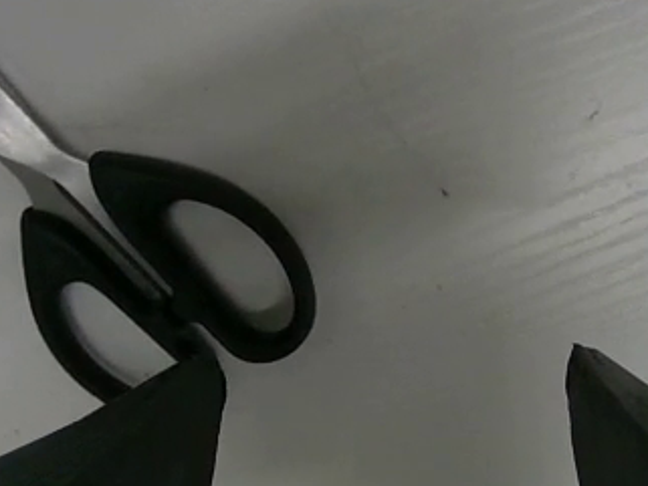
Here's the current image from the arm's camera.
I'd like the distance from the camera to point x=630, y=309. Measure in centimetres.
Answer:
~18.7 centimetres.
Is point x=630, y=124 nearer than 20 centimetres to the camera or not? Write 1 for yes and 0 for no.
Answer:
1
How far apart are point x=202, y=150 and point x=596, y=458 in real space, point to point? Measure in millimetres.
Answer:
~106 millimetres.
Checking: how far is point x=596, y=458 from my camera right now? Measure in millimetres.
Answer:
~119 millimetres.
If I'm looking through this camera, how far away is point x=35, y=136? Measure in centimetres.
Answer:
~17.9 centimetres.
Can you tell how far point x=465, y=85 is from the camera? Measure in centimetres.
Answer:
~16.8 centimetres.
